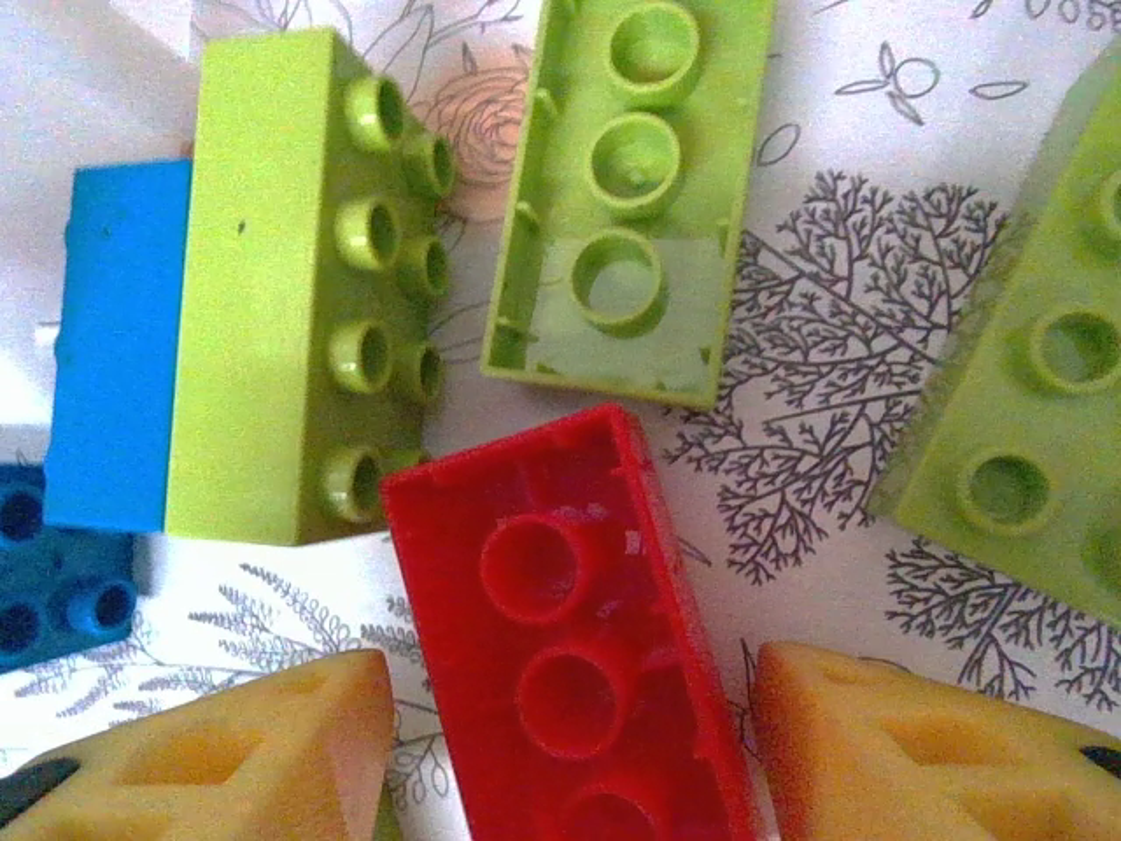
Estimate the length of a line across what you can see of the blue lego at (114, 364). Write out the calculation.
Actual span ≈ 4.8 cm
Opposite edges: (101, 530), (130, 165)
Apparent span = sqrt((130 - 101)^2 + (530 - 165)^2) = 366 px
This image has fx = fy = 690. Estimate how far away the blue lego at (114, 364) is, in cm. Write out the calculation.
Distance = focal length * actual span / apparent span = 690 * 4.8 / 366 = 9.0 cm
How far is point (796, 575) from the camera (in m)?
0.095
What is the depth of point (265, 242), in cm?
8.3
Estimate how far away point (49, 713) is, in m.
0.124
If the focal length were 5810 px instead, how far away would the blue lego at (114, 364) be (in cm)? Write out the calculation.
Distance = focal length * actual span / apparent span = 5810 * 4.8 / 366 = 76.2 cm
